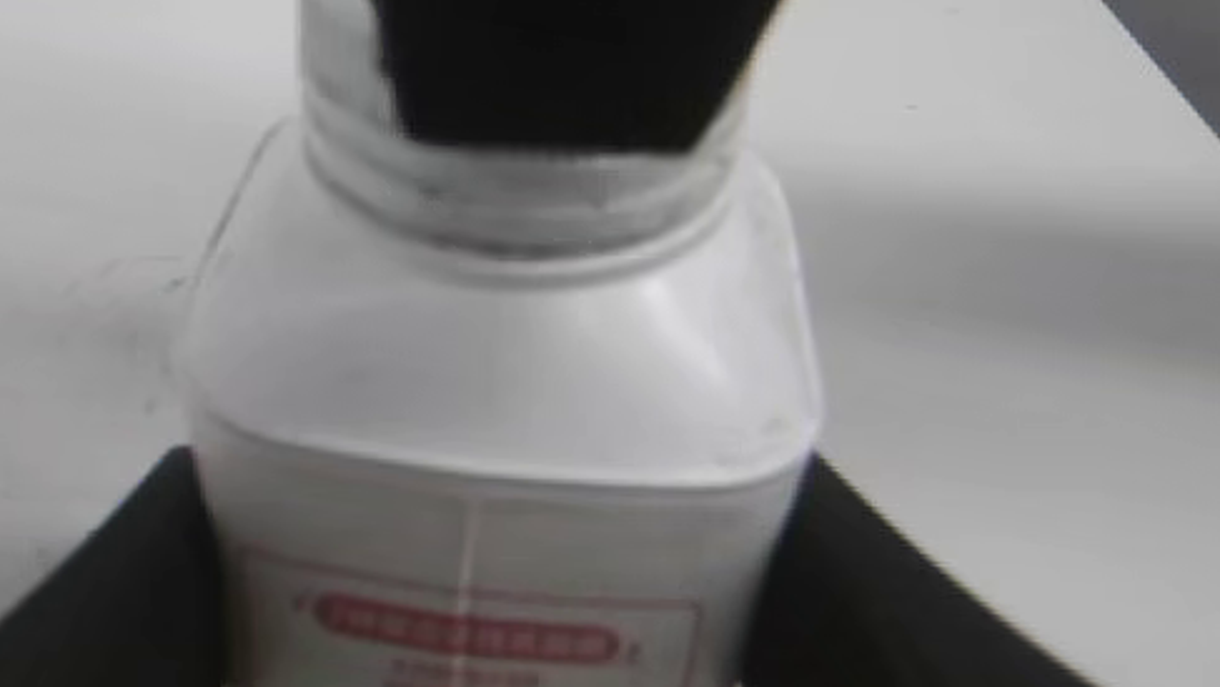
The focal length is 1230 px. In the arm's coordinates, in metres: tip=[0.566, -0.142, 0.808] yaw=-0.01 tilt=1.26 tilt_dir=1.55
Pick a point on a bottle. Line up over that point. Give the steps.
Bottle: at (497, 467)
Where the gripper would land: (486, 541)
Error right in the picture: about -0.001 m
Error up in the picture: about -0.011 m (measured parallel to the ground, though from here the point appears above the landing spot)
Picture right, in the arm's axes = (cos(yaw), sin(yaw)) = (cos(-0.01), sin(-0.01)) = (1.000, -0.010)
Picture up, in the arm's axes = (-sin(yaw), cos(yaw)) = (0.010, 1.000)
Move = error right * picture right + error up * picture up = -0.001 * (1.000, -0.010) + (-0.011) * (0.010, 1.000) = (-0.001, -0.011) m
New position = tip + move = (0.566, -0.142) + (-0.001, -0.011) = (0.565, -0.153) m
Length of the move = sqrt((-0.001)^2 + (-0.011)^2) = 0.011 m
Lined up already (within 0.02 m)? 0.011 < 0.02, so yes
